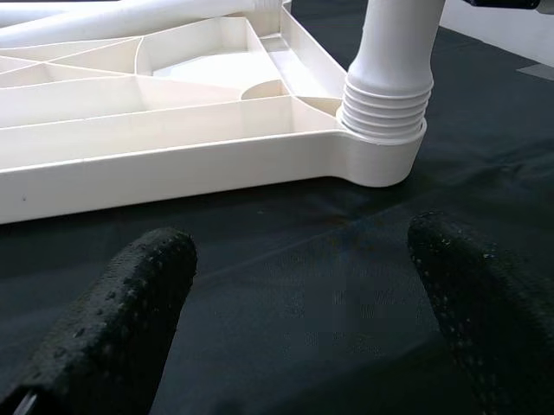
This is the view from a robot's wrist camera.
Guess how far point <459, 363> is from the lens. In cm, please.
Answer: Roughly 8 centimetres from the viewpoint.
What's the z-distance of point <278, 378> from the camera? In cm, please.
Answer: 14 centimetres, roughly.
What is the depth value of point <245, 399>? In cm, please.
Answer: Roughly 13 centimetres.
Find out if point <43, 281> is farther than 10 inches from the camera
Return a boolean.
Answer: False
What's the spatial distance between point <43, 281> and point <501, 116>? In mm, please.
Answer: That's roughly 347 millimetres.
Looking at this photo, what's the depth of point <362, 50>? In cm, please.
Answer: Around 19 centimetres.
